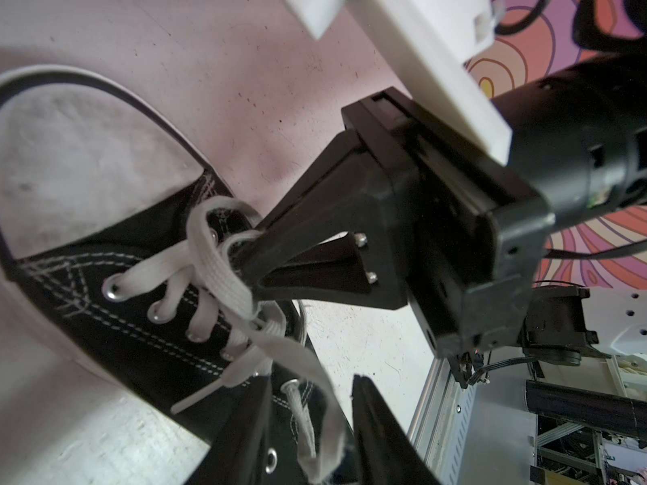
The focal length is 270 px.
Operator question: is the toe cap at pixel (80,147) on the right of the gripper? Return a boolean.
false
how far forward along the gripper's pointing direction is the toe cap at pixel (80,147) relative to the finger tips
About 1.1 in along the axis.
